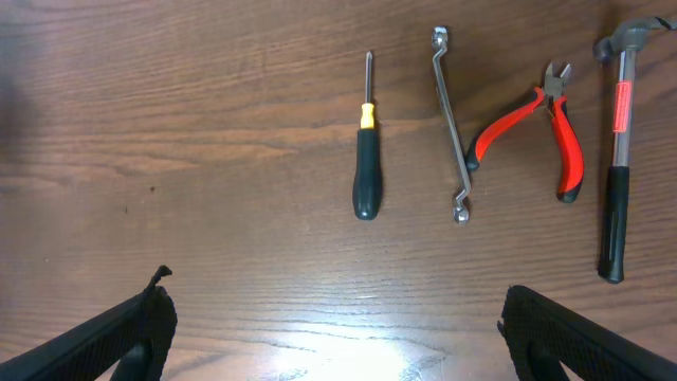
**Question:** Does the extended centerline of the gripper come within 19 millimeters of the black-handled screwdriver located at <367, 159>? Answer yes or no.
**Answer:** No

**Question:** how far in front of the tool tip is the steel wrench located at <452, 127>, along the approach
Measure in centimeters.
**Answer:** 20.5 centimeters

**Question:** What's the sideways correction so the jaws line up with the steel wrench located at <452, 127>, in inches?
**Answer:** Right: 3.7 inches

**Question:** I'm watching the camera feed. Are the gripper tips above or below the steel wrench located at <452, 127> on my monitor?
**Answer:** Below

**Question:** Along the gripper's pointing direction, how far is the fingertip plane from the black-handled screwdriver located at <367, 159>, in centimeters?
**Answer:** 19.8 centimeters

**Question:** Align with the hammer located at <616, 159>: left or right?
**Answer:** Right

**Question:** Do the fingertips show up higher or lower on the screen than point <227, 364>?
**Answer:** Higher

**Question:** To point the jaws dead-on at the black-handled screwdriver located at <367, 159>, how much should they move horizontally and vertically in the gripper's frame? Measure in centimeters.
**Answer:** Right: 2.5 centimeters / down: 2.5 centimeters

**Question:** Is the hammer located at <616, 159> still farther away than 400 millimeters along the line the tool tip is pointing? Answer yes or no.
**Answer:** No

